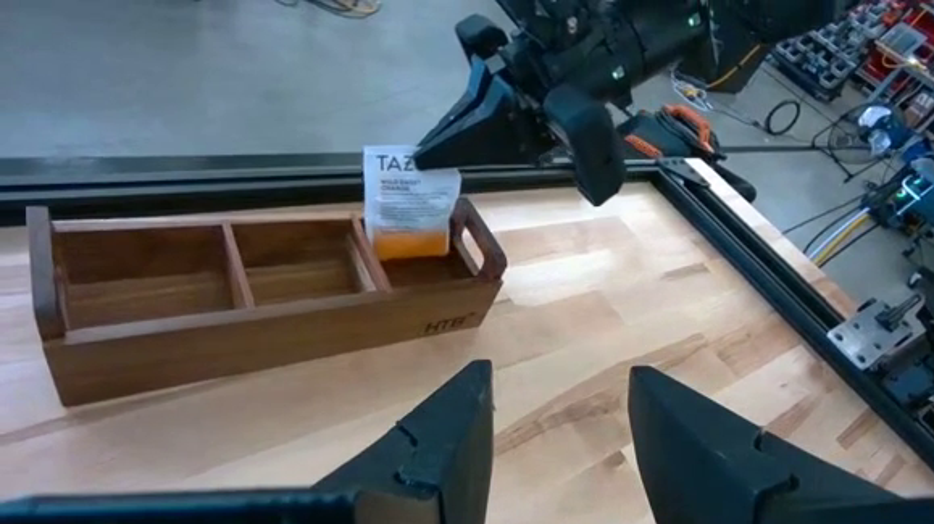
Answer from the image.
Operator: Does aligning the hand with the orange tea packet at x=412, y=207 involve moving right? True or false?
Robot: false
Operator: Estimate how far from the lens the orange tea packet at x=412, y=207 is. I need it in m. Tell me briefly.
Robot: About 0.354 metres.
